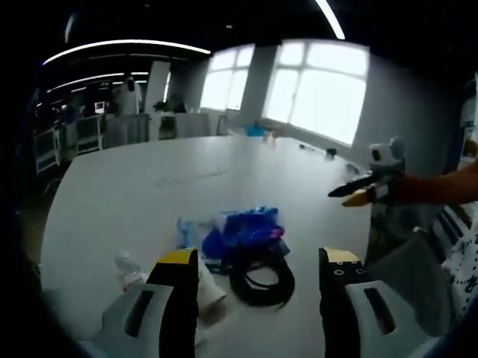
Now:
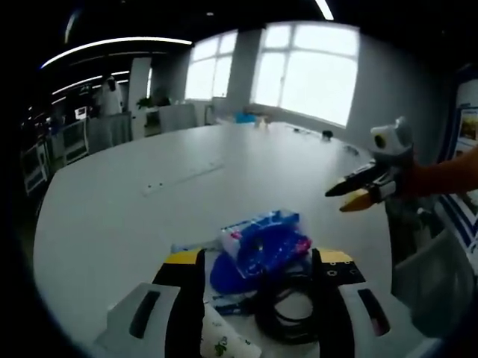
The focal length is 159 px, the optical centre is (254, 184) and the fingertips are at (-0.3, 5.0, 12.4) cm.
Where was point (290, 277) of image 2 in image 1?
[262, 253]
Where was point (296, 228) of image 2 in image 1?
[274, 219]
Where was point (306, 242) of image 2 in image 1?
[279, 230]
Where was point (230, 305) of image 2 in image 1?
[213, 265]
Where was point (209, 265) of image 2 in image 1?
[202, 237]
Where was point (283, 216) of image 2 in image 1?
[265, 209]
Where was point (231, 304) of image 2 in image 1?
[213, 264]
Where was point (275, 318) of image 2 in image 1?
[246, 281]
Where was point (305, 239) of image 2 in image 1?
[279, 228]
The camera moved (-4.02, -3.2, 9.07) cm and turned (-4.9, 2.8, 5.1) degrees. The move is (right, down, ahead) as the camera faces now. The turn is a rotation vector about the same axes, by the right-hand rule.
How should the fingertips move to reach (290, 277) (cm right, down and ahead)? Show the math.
Same point in image 1: (262, 253)
Lens distortion: too large to triangulate
Depth ≈ 19.8 cm
Right of the camera ≈ 5.2 cm
Down from the camera ≈ 13.6 cm
From the fingertips = (right, down, depth) - fingertips = (5.2, 13.6, 19.8) - (-0.3, 5.0, 12.4) = (5.5, 8.6, 7.4) cm
Would the fingertips close on that exact spot? no
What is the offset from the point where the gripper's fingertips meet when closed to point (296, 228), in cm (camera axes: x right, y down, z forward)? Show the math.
Same point in image 1: (274, 219)
Lens distortion: small
Corrected for the turn = (274, 219) rotated by (4.9, -2.8, -5.1) degrees = (268, 203)
Shift in x = 268 - 296 = -28 px
Pixels from centre = 268 - 254 = 14 px
Depth = (focal length * move right - pixels from centre * move ahead) / shift = (159 * (-4.02) - 14 * 9.07) / (-28) = (-639.18 - 126.98) / (-28) = -766.16 / (-28) = 27.4 cm
Right of the camera ≈ 7.7 cm
Down from the camera ≈ 8.0 cm
From the fingertips = (right, down, depth) - fingertips = (7.7, 8.0, 27.4) - (-0.3, 5.0, 12.4) = (8.0, 3.0, 15.0) cm
Would the fingertips close on that exact spot? no
